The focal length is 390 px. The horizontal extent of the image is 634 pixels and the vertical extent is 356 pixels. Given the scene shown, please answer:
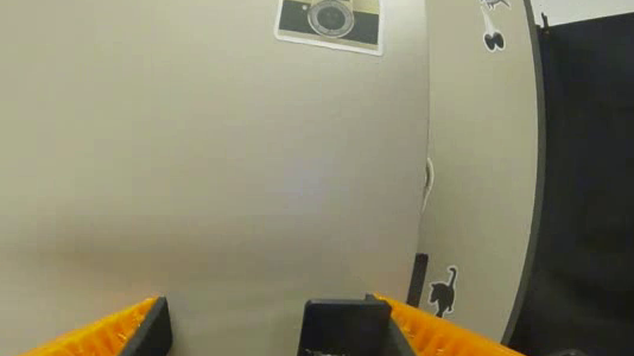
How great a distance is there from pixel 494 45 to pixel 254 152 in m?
0.290

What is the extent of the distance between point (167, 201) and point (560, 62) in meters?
1.349

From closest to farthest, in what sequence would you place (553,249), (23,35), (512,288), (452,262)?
(23,35)
(452,262)
(512,288)
(553,249)

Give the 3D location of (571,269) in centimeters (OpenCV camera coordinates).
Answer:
(77.2, 33.6, 92.3)

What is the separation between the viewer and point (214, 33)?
0.154 m

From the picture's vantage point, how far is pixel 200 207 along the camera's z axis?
0.150 m

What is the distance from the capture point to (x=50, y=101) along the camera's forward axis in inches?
5.25

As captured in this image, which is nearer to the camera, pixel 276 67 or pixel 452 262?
pixel 276 67

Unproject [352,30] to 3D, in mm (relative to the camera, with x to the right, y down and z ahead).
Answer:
(19, -80, 171)

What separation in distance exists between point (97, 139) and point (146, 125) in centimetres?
2.3

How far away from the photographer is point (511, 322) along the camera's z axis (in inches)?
13.61

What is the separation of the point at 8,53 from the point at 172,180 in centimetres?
11.0

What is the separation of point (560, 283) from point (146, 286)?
119.2 cm

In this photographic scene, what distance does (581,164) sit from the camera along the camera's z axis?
963 mm

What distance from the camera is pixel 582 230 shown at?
92.3 cm

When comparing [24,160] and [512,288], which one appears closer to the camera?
[24,160]

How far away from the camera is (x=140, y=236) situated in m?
0.143

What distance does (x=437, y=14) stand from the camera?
0.283 metres

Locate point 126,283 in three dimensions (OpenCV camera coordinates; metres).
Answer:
(-0.078, 0.053, 0.141)

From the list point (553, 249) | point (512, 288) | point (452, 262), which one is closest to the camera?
point (452, 262)

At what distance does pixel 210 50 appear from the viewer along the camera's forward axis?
0.502 feet

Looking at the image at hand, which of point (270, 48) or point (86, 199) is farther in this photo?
point (270, 48)

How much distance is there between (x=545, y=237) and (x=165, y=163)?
1.226 metres
